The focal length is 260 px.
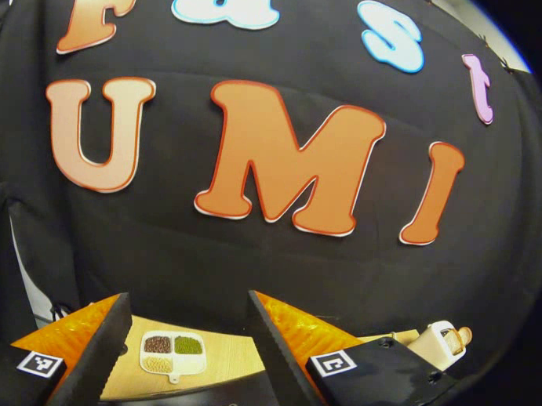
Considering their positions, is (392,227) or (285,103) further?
(392,227)

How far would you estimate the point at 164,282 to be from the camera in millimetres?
591

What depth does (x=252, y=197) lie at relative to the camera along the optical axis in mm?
520

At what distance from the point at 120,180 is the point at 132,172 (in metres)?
0.04

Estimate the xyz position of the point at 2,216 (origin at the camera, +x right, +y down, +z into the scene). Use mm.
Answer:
(-823, 63, 445)

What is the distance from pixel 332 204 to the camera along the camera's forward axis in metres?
0.54

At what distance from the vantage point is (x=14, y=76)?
334 mm

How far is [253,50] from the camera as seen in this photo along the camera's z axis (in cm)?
42.3

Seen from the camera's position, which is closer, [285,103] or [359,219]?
[285,103]

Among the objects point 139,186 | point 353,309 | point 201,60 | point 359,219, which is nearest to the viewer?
point 201,60

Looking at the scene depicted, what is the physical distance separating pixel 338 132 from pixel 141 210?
0.48m

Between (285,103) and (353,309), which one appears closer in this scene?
(285,103)

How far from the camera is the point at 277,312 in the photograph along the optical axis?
4.96 inches

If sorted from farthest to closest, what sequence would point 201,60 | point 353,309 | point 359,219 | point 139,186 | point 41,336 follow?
point 353,309 > point 359,219 > point 139,186 > point 201,60 > point 41,336

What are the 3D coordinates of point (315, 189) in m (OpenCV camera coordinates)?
(0.096, -0.031, 0.526)

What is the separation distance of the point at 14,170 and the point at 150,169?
490 millimetres

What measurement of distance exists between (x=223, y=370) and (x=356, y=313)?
42.2cm

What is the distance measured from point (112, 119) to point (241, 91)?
29.0 centimetres

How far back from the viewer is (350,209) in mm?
552

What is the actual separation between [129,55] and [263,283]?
0.69 metres

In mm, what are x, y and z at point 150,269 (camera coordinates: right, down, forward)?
(-303, 203, 576)

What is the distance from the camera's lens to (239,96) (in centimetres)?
44.6

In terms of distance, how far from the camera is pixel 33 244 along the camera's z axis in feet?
1.83
